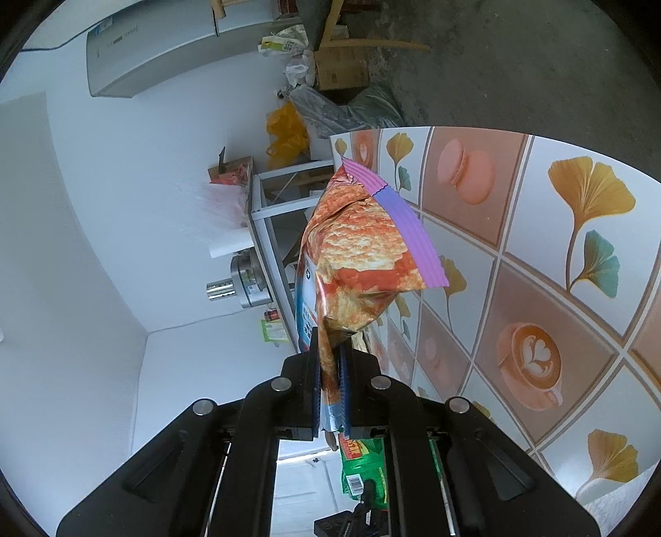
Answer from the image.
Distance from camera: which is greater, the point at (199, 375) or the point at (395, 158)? point at (199, 375)
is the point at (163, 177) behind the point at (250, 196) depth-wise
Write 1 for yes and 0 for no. 1
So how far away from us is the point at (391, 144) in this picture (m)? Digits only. 0.24
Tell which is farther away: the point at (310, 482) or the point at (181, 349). point at (181, 349)
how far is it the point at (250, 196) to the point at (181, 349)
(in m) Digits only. 2.33
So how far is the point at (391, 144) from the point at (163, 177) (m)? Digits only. 2.24
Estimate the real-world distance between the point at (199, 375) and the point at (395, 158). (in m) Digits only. 2.65
